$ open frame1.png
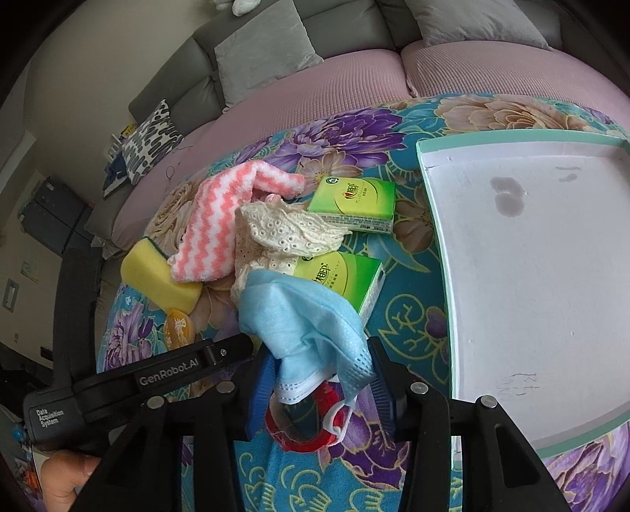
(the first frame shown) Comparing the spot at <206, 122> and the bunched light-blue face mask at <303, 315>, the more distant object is the spot at <206, 122>.
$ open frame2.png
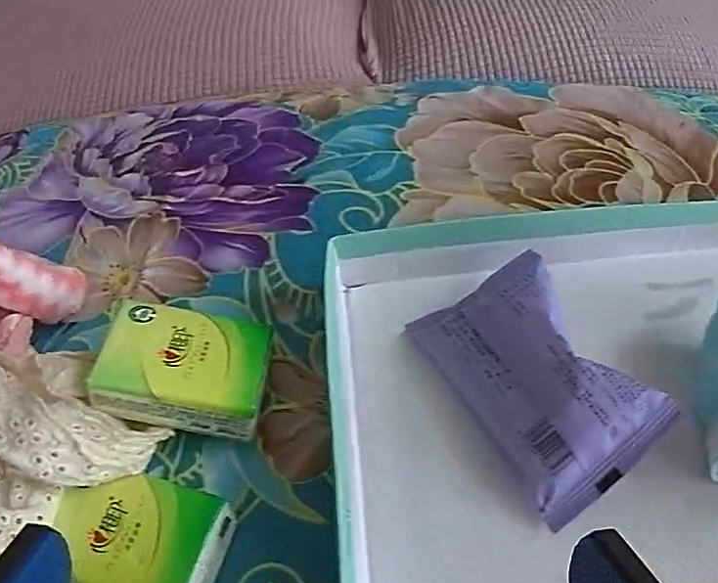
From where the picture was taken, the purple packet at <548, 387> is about 19.3 cm away.
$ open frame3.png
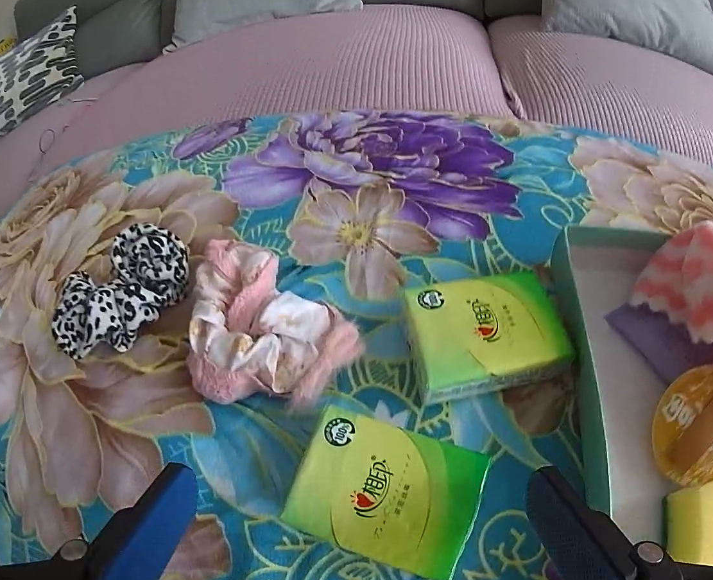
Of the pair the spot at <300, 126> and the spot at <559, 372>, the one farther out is the spot at <300, 126>.
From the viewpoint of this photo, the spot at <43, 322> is 21.4 cm away.
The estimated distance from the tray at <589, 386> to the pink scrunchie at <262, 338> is 12.7 cm.
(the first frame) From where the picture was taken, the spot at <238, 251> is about 21.3 cm away.
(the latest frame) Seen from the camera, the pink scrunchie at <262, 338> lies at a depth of 15.1 cm.
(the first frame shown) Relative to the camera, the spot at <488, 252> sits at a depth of 13.2 cm.
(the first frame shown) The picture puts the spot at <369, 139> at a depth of 23.6 cm.
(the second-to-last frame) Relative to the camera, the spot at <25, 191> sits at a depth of 32.9 cm.
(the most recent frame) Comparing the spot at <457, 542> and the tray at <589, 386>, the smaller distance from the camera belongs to the spot at <457, 542>.
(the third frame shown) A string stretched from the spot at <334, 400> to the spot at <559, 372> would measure 9.4 cm.
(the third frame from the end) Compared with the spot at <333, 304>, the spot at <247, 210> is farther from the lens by 5.3 cm.
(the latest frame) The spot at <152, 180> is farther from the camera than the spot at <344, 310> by 10.6 cm.
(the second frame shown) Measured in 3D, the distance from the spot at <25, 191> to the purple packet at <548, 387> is 31.6 cm.
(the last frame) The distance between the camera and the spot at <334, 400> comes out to 15.7 cm.
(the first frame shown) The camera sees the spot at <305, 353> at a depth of 10.3 cm.
